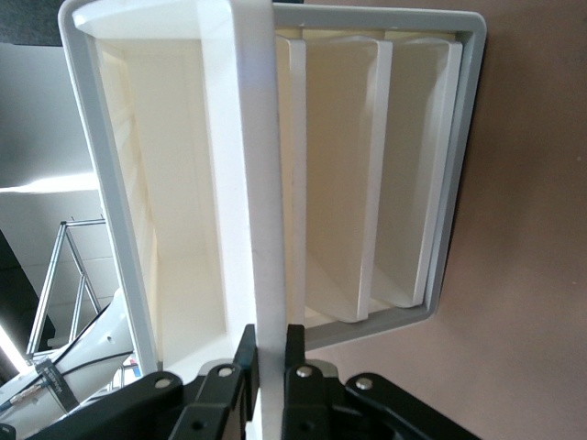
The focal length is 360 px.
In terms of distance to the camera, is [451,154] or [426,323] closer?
[451,154]

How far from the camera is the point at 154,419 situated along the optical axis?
10.3cm

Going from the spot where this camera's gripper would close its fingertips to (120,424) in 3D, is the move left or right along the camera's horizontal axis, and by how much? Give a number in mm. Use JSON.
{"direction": "left", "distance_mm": 37}

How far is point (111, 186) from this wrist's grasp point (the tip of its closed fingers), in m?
0.150

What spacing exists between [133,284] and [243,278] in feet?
0.516

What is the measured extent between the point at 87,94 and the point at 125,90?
3.29 inches

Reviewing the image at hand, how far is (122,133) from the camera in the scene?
0.245 meters

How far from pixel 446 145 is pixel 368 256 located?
11.9cm

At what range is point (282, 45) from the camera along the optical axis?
237mm

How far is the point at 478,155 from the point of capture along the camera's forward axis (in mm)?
299

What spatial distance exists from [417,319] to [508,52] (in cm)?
25.7

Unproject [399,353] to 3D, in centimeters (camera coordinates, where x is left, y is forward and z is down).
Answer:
(-13.1, 45.1, 16.5)

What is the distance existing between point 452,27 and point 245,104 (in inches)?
8.87

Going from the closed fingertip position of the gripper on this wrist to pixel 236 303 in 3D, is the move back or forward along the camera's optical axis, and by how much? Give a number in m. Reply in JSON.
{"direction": "forward", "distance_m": 0.100}

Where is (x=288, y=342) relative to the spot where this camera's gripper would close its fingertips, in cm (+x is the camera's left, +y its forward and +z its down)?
(-0.7, -2.2, -1.5)

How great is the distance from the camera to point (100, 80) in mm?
204

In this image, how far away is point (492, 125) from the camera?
0.281 metres

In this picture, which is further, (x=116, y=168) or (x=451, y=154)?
(x=451, y=154)

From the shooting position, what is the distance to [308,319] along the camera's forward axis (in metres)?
0.350

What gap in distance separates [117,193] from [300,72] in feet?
0.474

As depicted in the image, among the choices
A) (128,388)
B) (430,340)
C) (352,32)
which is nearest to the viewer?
(128,388)

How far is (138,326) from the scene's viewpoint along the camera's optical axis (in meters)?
0.273

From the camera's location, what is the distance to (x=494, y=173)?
0.933ft

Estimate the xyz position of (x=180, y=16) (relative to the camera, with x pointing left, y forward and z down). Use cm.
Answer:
(5.2, 15.8, -9.3)

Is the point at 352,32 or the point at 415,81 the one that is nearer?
the point at 352,32

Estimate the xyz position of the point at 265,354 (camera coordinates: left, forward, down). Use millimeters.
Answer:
(12, 141, 52)

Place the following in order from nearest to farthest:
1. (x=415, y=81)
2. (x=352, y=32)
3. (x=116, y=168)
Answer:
(x=116, y=168) → (x=352, y=32) → (x=415, y=81)
